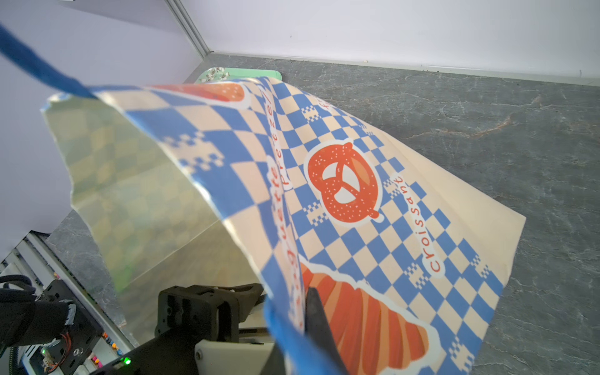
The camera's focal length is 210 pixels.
Seen from the camera, the surface at 501,54 lies at a depth of 42.4 cm.
The distance from the camera to the surface at 499,120 is 38.1 cm.
Depth-wise, the surface at 160,36 exceeds the surface at 87,44 by 12.6 cm.
The camera depth at the surface at 344,141 is 19.5 cm.
From where the picture was taken, the surface at 59,16 is about 51.1 cm away.
The surface at 312,17 sits 53.3 cm from the camera.
